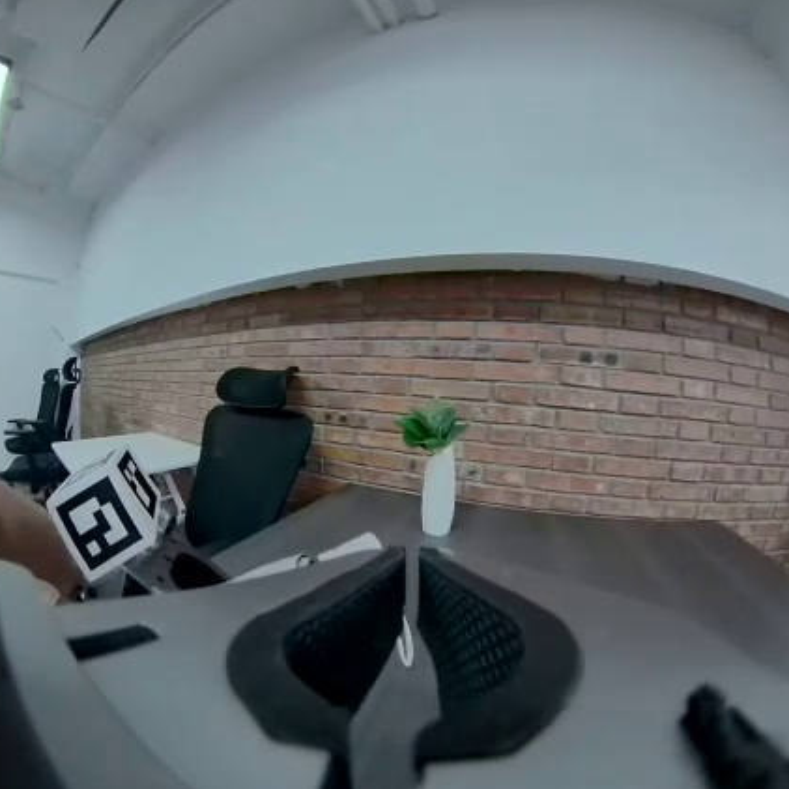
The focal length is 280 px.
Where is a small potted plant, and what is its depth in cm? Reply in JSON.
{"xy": [432, 427], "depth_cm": 58.0}
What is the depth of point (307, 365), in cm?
96.8
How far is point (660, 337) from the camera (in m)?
0.616
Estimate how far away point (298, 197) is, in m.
0.806
